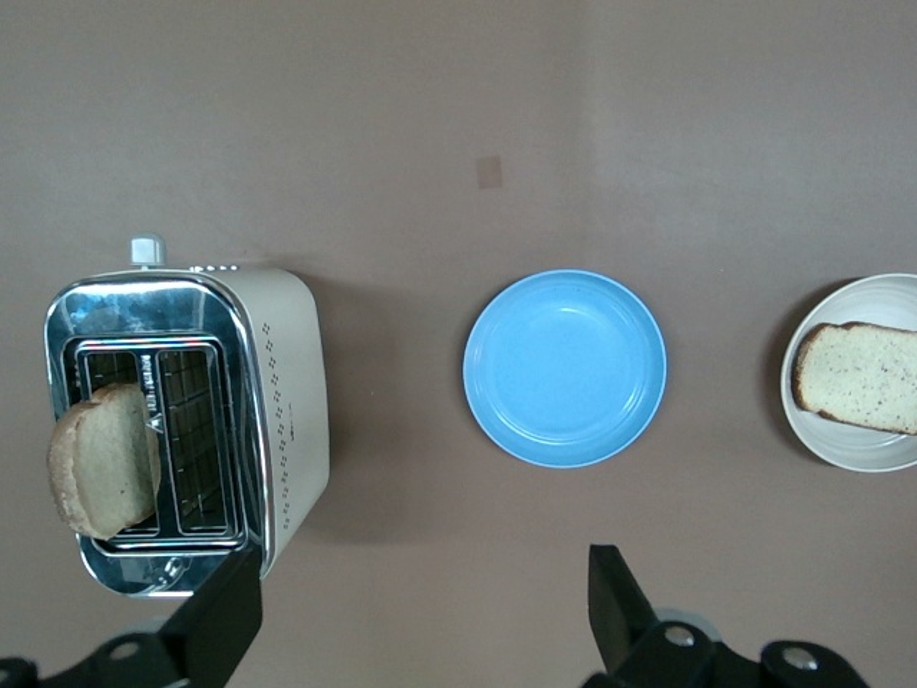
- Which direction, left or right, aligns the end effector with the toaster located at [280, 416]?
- Left.
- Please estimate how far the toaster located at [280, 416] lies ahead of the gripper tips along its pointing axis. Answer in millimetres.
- 263mm.
